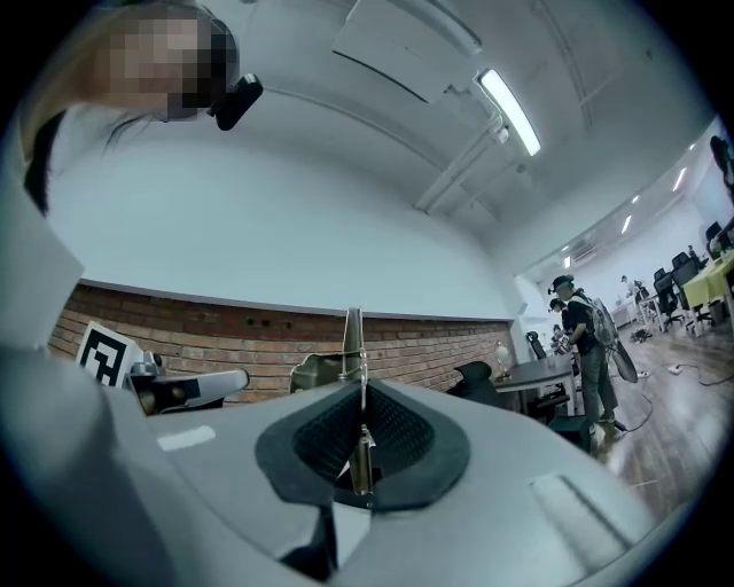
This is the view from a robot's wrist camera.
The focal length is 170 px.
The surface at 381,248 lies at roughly 129cm from the camera.
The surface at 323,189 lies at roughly 127cm from the camera.
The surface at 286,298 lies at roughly 78cm from the camera.
